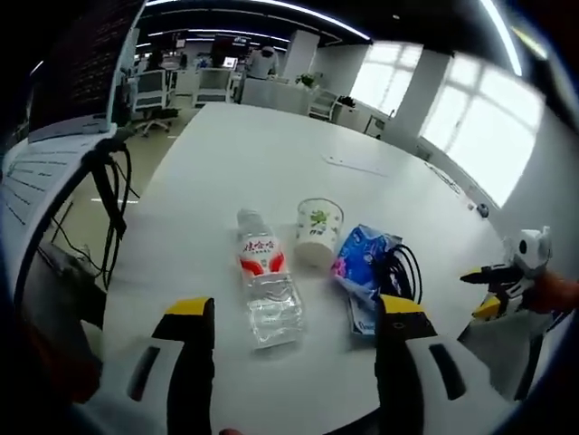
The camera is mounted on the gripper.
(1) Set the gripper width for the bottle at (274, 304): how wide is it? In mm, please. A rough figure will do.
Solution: 44 millimeters.
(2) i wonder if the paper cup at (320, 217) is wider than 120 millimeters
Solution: No.
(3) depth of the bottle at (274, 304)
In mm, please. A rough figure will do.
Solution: 171 millimeters.
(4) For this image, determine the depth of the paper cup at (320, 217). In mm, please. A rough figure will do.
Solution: 257 millimeters.
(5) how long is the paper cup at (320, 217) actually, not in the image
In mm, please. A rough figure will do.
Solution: 95 millimeters.
